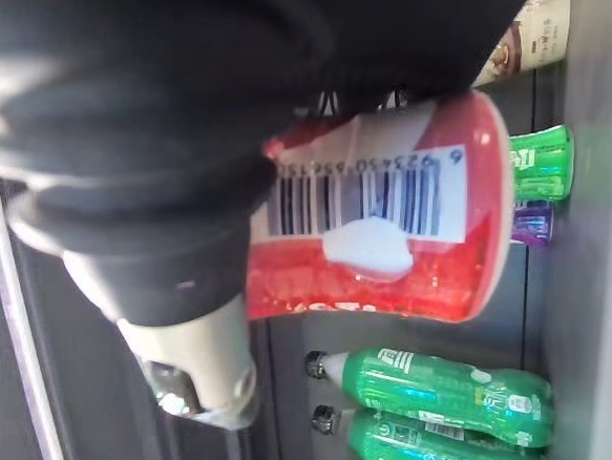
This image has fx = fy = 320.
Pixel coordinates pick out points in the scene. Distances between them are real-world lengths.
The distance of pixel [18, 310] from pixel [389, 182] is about 30.5 cm.
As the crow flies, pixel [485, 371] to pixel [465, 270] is 25.9 cm.
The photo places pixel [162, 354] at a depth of 6.6 cm.
